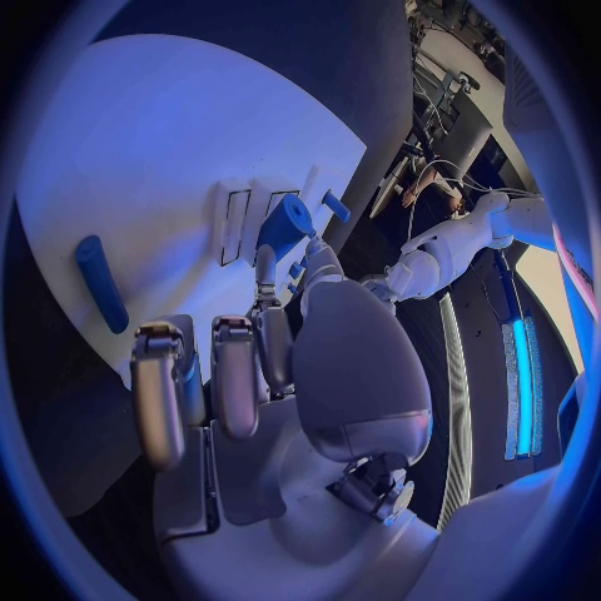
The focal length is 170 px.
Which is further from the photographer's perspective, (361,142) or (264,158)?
(361,142)

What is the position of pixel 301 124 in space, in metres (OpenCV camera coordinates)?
(0.005, -0.115, 0.110)

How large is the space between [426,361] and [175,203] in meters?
1.97

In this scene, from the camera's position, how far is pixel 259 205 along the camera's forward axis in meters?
0.12

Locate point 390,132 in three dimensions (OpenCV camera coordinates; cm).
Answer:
(21.8, -31.0, 28.0)

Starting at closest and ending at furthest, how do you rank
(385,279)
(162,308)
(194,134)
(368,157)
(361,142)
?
(194,134)
(162,308)
(361,142)
(368,157)
(385,279)

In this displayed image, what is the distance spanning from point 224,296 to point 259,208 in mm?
101

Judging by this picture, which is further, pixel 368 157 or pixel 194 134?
pixel 368 157

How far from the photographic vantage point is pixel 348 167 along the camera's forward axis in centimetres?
23.2

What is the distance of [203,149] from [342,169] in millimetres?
214

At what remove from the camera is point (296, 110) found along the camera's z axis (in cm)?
9.7

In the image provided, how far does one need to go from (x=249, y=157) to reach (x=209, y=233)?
0.05 meters

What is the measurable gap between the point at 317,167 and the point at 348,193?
0.632 ft

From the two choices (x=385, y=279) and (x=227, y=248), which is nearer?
(x=227, y=248)

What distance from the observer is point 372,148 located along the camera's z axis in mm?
265

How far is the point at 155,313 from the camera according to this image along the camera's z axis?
0.11 metres

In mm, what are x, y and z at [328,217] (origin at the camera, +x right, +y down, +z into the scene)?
(62, -126, 302)

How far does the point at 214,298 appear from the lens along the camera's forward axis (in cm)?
17.1

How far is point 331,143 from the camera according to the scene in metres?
0.16

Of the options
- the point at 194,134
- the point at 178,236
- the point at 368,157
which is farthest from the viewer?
the point at 368,157

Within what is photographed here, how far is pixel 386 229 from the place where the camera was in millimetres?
2078

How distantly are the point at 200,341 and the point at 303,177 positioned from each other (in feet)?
0.65

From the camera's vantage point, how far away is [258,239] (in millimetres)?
137
